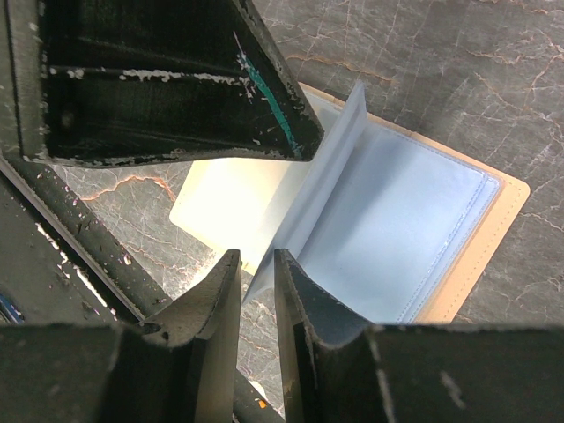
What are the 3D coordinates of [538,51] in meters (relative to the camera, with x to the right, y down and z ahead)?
(0.117, -0.074, 0.181)

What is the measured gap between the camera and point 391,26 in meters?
0.198

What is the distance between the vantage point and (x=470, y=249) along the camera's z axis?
0.592 feet

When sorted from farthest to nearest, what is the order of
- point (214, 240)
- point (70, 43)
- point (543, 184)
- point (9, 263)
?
point (9, 263) → point (214, 240) → point (543, 184) → point (70, 43)

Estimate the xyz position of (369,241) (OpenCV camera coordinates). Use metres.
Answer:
(0.043, 0.015, 0.189)

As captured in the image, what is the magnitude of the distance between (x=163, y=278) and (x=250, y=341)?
6.5 cm

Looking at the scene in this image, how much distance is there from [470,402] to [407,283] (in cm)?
16.1

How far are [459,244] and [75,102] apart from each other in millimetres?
162

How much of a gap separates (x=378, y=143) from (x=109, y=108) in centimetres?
13.2

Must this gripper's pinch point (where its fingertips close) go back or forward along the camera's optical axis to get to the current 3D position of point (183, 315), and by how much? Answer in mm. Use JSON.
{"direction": "back", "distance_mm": 69}

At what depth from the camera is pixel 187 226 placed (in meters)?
0.224

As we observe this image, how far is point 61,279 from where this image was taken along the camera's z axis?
0.813ft

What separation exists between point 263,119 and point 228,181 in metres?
0.109

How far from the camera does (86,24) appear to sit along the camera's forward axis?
0.081 meters

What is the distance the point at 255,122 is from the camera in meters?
0.111

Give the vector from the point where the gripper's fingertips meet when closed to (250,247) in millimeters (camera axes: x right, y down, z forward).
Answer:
(-8, 2, 60)

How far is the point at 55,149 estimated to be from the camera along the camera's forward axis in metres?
0.086

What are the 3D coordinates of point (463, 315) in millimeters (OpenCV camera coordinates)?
(86, 50, 185)

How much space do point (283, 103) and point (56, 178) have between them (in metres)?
0.222

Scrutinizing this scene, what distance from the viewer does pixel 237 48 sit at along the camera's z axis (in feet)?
0.311

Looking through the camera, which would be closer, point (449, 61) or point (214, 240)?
point (449, 61)

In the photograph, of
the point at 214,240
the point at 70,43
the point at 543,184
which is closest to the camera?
the point at 70,43

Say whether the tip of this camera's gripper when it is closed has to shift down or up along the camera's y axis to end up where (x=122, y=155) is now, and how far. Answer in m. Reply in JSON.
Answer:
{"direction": "up", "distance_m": 0.032}

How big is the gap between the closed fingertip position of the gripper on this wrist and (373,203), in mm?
71

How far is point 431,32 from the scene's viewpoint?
0.193 metres

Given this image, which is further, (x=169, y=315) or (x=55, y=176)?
(x=55, y=176)

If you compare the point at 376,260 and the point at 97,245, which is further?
the point at 97,245
